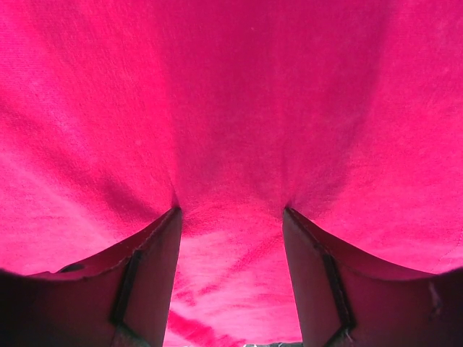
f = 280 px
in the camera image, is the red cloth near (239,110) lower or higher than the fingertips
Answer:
higher
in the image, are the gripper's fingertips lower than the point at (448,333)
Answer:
nope
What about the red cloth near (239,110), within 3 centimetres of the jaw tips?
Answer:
nope
